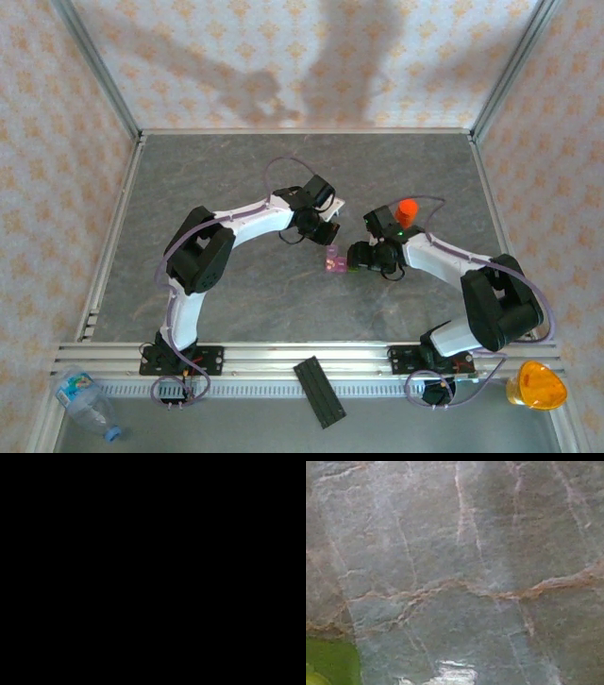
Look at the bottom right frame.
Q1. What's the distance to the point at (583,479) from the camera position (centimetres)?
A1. ~9.0 cm

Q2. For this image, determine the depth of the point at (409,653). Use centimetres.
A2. ~10.7 cm

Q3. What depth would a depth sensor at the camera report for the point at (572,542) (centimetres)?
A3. ~9.4 cm

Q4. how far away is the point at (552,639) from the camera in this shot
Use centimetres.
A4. ~9.9 cm

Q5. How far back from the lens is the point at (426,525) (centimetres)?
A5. ~9.8 cm

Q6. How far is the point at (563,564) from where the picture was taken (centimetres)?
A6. ~9.5 cm

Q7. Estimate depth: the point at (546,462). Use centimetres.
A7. ~9.1 cm

